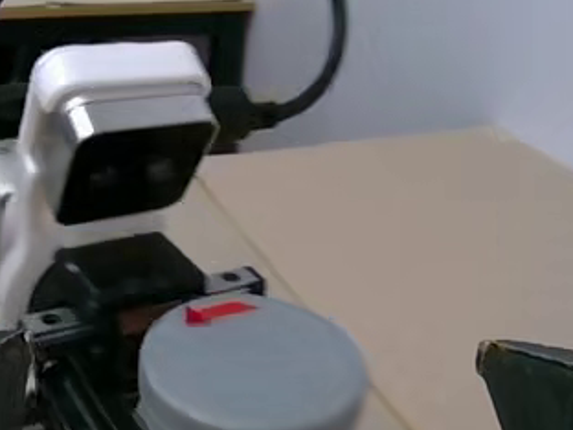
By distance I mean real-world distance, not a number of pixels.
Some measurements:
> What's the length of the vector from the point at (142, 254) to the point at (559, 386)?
~15.0 cm
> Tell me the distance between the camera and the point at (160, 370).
~13.5 cm
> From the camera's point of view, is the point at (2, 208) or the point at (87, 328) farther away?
the point at (2, 208)
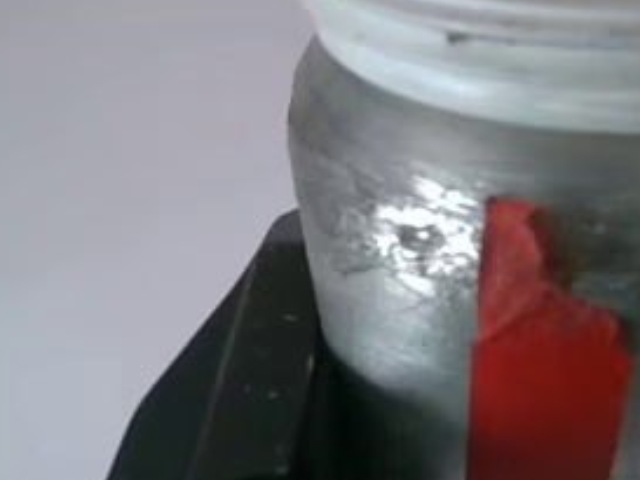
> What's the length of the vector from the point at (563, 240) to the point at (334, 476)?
~2.9 cm
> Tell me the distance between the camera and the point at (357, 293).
~6.4 cm
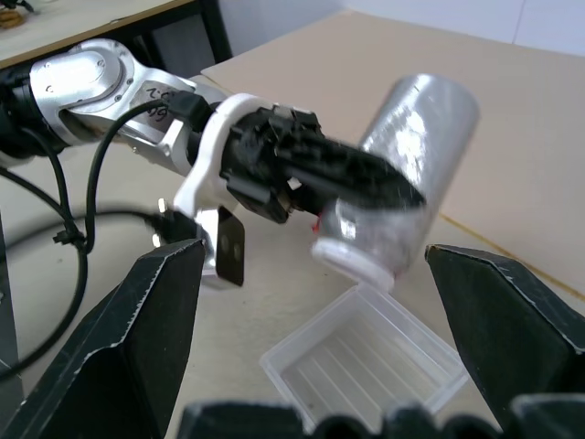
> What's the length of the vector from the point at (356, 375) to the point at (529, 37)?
~63.8 cm
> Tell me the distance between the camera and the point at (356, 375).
~26.8 cm
